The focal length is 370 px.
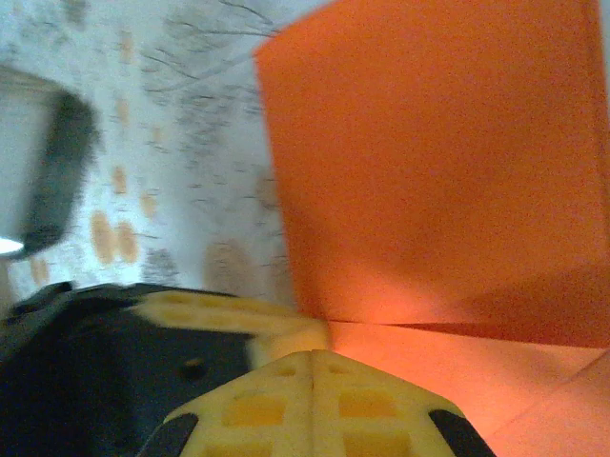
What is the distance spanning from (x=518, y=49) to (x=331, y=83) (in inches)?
2.12

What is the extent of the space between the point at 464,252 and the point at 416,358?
3.7cm

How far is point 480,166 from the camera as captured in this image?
9.4 centimetres

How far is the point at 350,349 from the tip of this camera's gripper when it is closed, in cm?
4.0

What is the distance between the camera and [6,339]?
8.8cm

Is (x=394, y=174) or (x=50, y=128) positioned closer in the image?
(x=50, y=128)

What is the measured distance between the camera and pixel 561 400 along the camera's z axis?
8.9 cm

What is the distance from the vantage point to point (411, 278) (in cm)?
11.1

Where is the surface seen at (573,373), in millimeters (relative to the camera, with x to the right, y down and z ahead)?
(63, 34, 87)

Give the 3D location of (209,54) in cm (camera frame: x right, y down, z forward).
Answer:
(-4.2, -7.4, 15.8)

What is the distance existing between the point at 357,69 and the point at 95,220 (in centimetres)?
23.6

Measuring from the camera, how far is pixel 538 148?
8.5cm

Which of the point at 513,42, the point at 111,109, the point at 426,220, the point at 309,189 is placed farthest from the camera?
the point at 111,109

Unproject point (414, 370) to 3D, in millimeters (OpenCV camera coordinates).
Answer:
(33, 44, 114)

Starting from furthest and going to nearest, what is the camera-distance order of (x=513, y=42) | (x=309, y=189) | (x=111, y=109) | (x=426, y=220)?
(x=111, y=109) → (x=309, y=189) → (x=426, y=220) → (x=513, y=42)

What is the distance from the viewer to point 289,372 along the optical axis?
0.263 ft

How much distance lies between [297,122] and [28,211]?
8.3 cm

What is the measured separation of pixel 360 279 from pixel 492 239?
43 millimetres

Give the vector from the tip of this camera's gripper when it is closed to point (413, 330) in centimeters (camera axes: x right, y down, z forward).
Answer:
(3.1, -0.4, 1.9)

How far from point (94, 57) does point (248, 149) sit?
156 millimetres

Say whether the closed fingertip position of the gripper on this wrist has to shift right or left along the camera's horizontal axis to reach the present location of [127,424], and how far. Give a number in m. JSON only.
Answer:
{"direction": "left", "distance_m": 0.048}

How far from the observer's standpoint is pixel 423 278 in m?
0.11

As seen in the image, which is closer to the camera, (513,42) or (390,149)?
(513,42)

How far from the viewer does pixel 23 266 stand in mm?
444

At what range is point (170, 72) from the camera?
0.18 meters

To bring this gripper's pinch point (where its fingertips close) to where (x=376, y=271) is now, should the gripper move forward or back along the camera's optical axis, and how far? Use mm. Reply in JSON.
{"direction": "forward", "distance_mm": 25}

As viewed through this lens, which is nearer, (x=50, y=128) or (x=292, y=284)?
(x=50, y=128)
